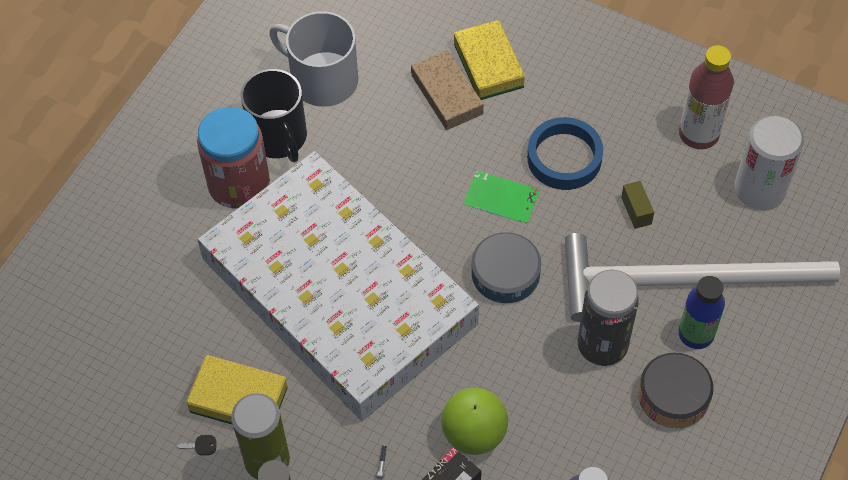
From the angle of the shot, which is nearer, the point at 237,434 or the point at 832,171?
the point at 237,434

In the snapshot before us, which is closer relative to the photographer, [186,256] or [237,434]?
[237,434]

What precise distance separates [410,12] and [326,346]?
0.546 m

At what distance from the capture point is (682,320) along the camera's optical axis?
1871 millimetres

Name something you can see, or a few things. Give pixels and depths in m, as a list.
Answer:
- box (447,90): 2.059 m

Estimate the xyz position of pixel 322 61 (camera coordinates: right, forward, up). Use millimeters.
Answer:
(-136, 2110, 240)

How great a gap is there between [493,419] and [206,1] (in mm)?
761

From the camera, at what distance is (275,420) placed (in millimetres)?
1707

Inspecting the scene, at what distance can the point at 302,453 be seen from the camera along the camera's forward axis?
6.005 ft

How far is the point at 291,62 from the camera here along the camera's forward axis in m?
2.029

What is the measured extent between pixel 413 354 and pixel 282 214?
251mm

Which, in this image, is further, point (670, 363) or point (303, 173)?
point (303, 173)

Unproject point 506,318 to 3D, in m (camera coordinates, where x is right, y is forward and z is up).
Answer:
(0.101, 1.916, -0.096)

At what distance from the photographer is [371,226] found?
6.309 feet

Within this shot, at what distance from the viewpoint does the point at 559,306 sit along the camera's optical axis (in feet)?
6.310

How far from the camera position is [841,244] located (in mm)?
1963

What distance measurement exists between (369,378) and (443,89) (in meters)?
0.440

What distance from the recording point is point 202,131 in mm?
1912
